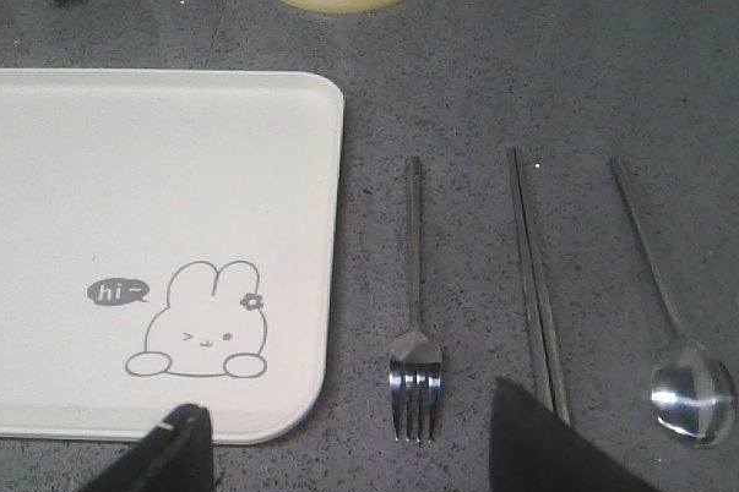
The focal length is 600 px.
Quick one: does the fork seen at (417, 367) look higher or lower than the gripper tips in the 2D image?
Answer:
The fork seen at (417, 367) is higher in the 2D image.
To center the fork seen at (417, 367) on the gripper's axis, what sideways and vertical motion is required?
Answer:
Shift 30 millimeters to the right and 66 millimeters down.
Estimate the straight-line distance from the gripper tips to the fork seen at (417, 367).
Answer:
Around 165 millimeters to the fork seen at (417, 367).
